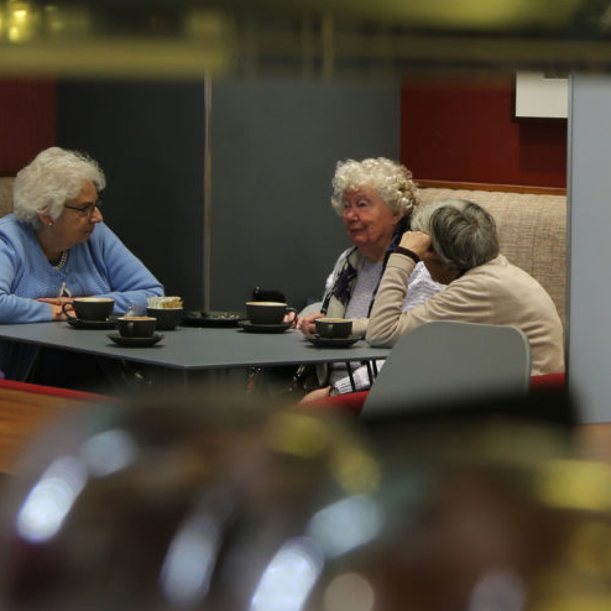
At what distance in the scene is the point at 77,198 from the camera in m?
9.88

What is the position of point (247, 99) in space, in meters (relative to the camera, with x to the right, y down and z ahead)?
(-0.27, -0.97, 12.95)

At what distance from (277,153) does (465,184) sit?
969 mm

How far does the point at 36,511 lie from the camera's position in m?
0.56

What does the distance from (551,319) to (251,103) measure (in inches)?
207

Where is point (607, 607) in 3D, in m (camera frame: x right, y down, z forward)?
(0.05, 0.05, 0.42)

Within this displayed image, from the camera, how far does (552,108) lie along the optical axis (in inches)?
496

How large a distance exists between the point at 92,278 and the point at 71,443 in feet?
31.7

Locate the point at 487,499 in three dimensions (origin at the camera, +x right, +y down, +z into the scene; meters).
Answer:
(0.03, 0.03, 0.48)

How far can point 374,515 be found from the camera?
48cm

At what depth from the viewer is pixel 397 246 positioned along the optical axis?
918cm

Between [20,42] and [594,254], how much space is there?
14.8ft

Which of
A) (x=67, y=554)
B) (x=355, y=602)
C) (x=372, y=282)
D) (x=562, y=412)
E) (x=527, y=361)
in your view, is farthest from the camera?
(x=372, y=282)

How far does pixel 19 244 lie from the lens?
967cm

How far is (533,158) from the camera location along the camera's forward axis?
13.0 m

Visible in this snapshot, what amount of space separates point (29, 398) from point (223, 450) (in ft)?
14.7

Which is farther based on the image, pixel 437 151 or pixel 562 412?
pixel 437 151

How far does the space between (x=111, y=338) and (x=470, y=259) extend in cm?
109

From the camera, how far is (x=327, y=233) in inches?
529

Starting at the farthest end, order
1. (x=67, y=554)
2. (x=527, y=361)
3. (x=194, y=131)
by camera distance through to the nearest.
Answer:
(x=194, y=131)
(x=527, y=361)
(x=67, y=554)

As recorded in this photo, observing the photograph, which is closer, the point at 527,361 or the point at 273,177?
the point at 527,361

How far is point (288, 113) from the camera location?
13248mm

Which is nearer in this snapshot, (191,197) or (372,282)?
(372,282)
